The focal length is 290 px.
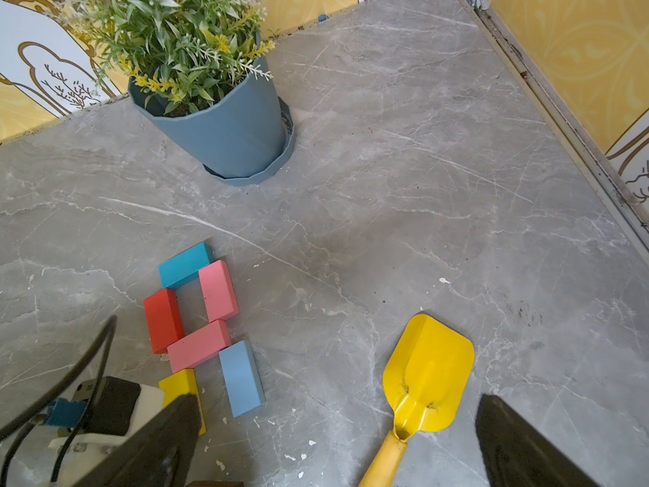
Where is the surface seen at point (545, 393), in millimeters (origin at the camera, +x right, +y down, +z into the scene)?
(196, 124, 250)

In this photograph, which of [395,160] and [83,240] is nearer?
[395,160]

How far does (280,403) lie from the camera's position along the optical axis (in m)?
0.285

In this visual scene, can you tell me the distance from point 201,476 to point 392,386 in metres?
0.201

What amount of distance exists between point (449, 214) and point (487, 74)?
0.663 feet

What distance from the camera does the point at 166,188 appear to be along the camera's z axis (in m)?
0.406

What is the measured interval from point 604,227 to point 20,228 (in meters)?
0.734

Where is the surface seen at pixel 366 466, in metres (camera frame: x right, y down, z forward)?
(0.038, 0.186, 0.255)

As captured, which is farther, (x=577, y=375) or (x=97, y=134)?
(x=97, y=134)

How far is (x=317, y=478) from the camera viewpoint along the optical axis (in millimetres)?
259

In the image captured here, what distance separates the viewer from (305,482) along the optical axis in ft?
0.851

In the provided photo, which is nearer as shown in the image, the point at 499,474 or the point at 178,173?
the point at 499,474

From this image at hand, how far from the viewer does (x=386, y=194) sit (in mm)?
343

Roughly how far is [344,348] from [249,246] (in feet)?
0.517

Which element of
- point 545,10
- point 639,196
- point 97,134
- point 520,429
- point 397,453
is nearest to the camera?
point 520,429

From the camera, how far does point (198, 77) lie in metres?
0.260

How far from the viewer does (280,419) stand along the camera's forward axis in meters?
0.281

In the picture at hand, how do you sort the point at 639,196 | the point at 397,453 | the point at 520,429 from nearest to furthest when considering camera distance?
the point at 520,429 < the point at 397,453 < the point at 639,196

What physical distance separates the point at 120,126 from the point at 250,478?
49.1 cm

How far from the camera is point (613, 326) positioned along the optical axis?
0.847ft

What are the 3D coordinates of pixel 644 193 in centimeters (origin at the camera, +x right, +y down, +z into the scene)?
(35.1, -5.1, 30.7)

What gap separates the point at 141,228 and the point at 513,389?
1.500 ft

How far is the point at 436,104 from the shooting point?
1.234ft
